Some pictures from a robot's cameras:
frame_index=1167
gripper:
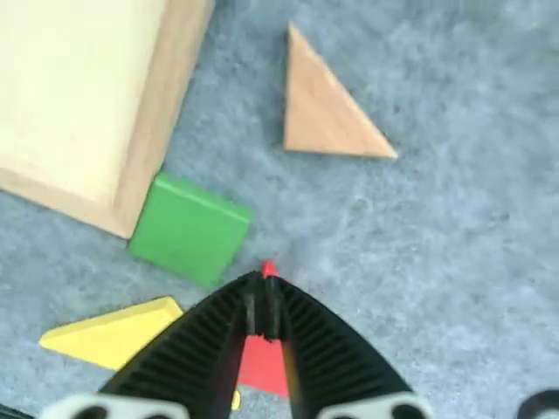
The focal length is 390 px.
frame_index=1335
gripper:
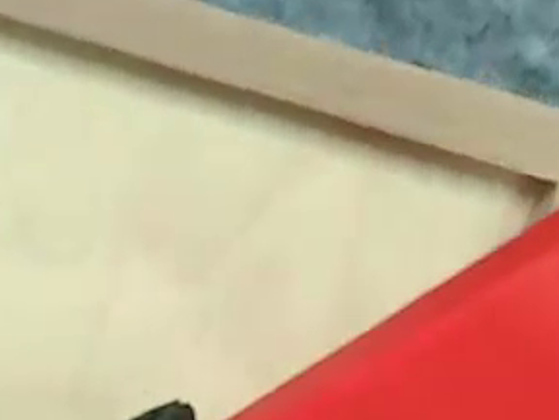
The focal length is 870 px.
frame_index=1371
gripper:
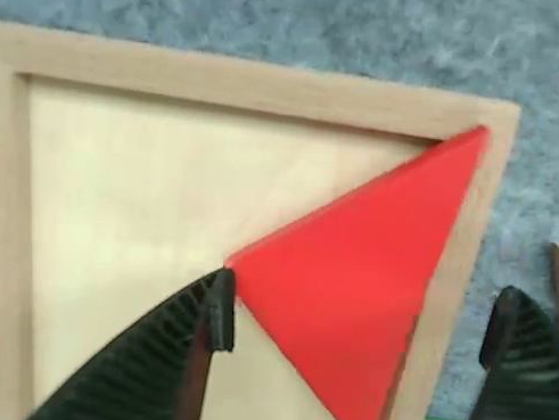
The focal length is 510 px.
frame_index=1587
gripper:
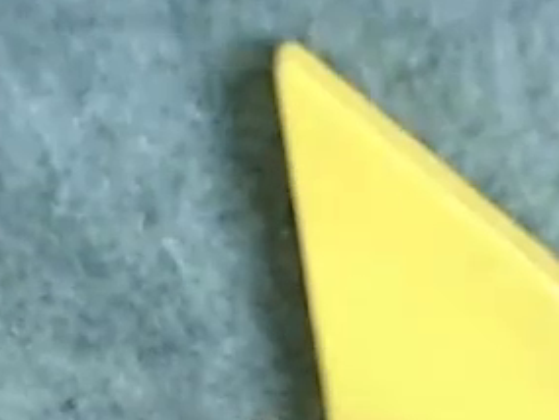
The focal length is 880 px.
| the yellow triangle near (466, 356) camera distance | 10.6 centimetres |
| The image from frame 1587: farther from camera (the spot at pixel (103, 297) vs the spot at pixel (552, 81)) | The spot at pixel (103, 297) |
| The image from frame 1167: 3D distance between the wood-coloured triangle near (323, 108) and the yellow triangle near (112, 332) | 13.0 centimetres |
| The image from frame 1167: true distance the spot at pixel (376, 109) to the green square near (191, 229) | 7.3 centimetres |
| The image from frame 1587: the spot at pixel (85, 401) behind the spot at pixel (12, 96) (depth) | 2.1 centimetres |
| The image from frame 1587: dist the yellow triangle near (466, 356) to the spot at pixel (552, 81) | 3.4 centimetres |
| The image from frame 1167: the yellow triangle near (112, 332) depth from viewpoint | 16.8 centimetres |
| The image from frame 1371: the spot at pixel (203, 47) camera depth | 11.6 centimetres |
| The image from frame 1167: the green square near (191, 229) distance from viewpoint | 13.6 centimetres |
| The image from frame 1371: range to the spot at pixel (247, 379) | 14.7 centimetres |
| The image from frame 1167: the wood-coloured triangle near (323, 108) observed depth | 11.1 centimetres |
